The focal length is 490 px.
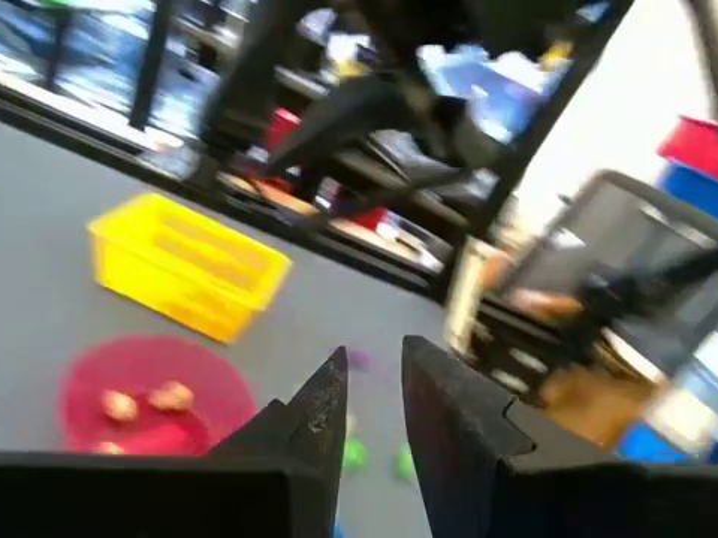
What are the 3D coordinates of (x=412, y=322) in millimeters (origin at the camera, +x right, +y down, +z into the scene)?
(66, 67, 622)

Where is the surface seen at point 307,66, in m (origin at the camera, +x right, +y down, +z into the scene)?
(-0.118, -0.457, 1.087)

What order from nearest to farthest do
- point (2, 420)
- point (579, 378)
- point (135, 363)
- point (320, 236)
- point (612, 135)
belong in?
point (2, 420), point (135, 363), point (320, 236), point (579, 378), point (612, 135)

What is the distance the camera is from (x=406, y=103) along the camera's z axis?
220mm

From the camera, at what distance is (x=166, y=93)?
7.222 ft

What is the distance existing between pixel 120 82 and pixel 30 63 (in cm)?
46.1

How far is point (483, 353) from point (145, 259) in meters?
0.535

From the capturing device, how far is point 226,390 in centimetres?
33.5

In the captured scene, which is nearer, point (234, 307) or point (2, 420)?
point (2, 420)

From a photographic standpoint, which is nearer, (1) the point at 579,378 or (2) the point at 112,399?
(2) the point at 112,399

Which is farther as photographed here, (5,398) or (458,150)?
(5,398)

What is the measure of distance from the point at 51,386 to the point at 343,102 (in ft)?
0.863

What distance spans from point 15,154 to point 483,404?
0.632 meters

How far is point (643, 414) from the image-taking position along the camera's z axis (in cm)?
107.1

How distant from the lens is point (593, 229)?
1.429 meters

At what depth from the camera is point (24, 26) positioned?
240.1cm

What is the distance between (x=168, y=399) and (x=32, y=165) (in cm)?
37.6

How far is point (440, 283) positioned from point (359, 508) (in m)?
0.405

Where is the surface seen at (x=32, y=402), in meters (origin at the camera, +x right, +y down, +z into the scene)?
(-0.208, 0.085, 0.289)

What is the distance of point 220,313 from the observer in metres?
0.403

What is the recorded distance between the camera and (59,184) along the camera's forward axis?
1.680 ft

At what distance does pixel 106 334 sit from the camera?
36.6 cm

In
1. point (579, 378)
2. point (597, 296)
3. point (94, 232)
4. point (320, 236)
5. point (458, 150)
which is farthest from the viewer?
point (579, 378)
